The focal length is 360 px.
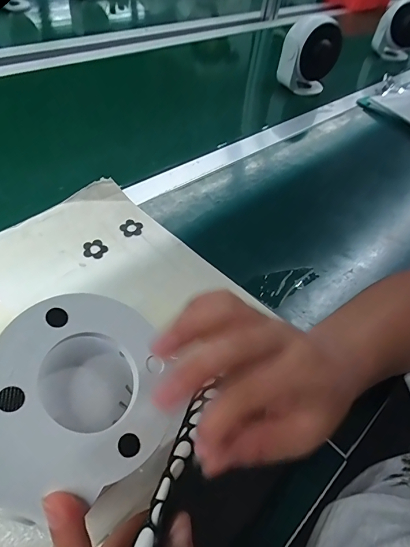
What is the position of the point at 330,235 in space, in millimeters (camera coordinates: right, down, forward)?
(162, -49, 472)

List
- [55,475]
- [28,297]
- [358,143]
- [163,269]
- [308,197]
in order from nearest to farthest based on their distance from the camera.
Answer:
1. [55,475]
2. [28,297]
3. [163,269]
4. [308,197]
5. [358,143]

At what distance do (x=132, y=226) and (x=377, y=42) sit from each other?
1018 millimetres

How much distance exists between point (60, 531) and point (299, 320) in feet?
0.934

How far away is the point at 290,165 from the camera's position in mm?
585

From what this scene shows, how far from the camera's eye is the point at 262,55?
3.976 ft

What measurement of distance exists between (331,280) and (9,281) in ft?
1.130

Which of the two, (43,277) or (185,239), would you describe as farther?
(185,239)

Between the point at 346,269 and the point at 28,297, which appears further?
the point at 346,269

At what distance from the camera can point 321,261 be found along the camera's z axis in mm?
436

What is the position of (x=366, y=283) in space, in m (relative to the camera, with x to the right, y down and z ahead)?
(0.191, 0.011, 0.430)

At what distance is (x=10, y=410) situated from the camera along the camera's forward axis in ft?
0.510

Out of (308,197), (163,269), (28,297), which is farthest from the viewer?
(308,197)

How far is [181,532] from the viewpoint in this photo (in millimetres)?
164

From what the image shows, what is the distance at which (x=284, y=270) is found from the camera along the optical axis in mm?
427

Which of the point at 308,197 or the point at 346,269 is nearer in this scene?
the point at 346,269

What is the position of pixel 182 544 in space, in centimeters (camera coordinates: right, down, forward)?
(-1.0, 12.2, 16.4)

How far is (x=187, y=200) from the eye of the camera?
487 millimetres

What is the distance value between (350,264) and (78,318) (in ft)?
1.149

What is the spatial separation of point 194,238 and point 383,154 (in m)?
0.407

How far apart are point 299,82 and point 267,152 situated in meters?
0.285

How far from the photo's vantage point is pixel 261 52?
4.008 ft

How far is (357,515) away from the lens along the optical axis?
254 mm
